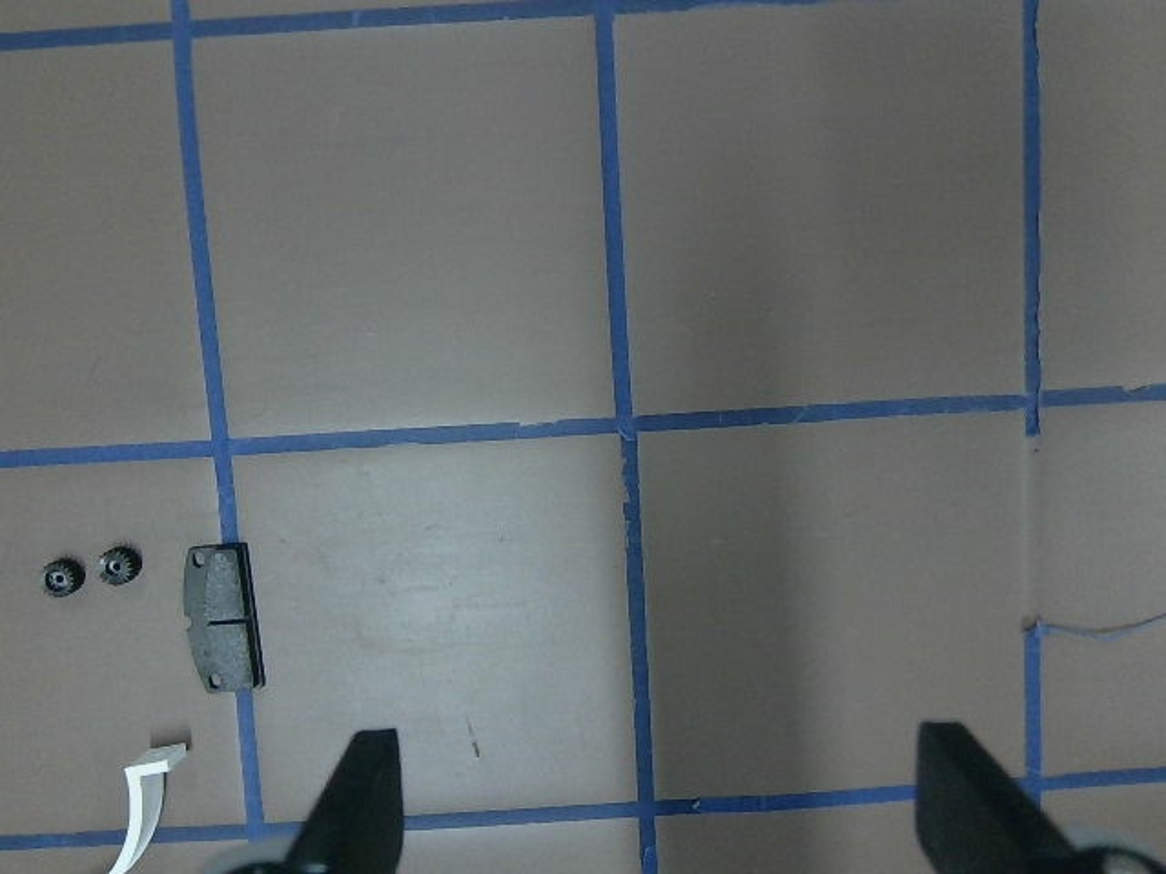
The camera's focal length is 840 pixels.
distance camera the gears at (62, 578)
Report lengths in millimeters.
499 millimeters.

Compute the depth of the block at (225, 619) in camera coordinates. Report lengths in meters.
0.498 meters.

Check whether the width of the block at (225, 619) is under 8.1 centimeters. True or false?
True.

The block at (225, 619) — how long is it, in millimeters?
90 millimeters.

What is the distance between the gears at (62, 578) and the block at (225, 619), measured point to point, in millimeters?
100 millimeters.

